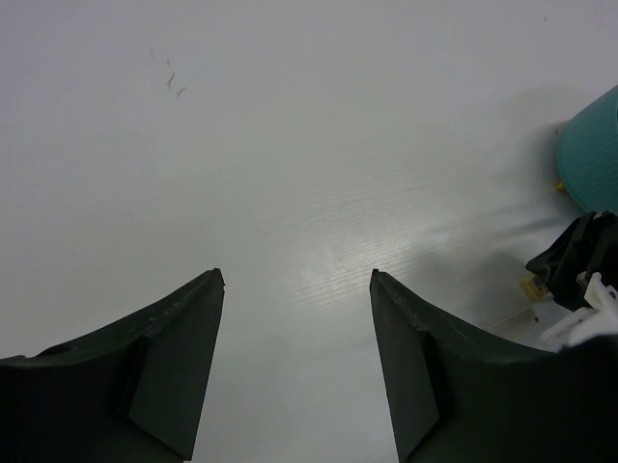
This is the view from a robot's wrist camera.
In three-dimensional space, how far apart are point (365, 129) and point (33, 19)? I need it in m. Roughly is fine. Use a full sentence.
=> distance from point (365, 129) to point (33, 19) is roughly 0.36 meters
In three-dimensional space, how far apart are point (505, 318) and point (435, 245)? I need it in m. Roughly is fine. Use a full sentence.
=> distance from point (505, 318) to point (435, 245) is roughly 0.10 meters
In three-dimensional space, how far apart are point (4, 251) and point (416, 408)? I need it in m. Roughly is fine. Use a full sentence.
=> distance from point (4, 251) to point (416, 408) is roughly 0.39 meters
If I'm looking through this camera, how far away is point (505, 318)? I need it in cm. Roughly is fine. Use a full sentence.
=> Relative to the camera, point (505, 318) sits at a depth of 37 centimeters.
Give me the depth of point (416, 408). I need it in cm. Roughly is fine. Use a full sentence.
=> The estimated depth of point (416, 408) from the camera is 9 centimeters.
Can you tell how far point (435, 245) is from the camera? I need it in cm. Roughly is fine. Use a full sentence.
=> Seen from the camera, point (435, 245) lies at a depth of 39 centimeters.
